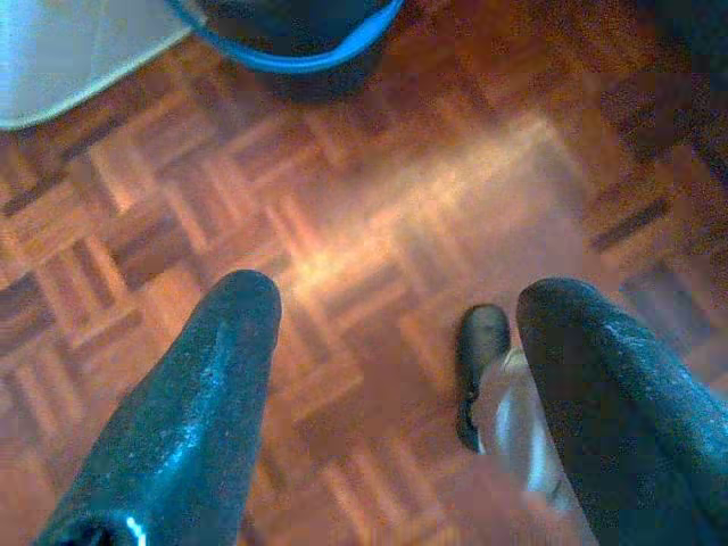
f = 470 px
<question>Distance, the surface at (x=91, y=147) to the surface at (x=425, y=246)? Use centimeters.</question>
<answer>57.2 centimetres.</answer>
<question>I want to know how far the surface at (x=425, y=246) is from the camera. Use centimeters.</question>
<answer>67.8 centimetres.</answer>
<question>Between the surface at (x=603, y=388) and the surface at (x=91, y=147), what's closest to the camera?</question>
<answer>The surface at (x=603, y=388).</answer>
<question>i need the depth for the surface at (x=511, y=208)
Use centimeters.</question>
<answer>67.3 centimetres.</answer>
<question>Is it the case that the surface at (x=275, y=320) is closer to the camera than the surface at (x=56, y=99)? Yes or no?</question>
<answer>Yes.</answer>
